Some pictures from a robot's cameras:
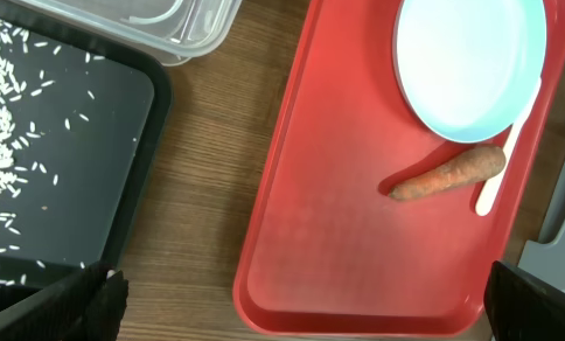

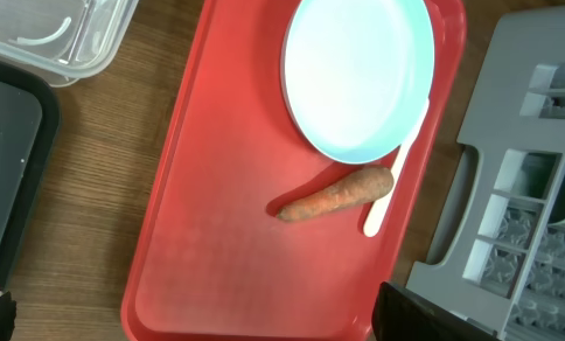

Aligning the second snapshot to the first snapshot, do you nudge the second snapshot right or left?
right
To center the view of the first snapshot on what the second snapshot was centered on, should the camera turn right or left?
right
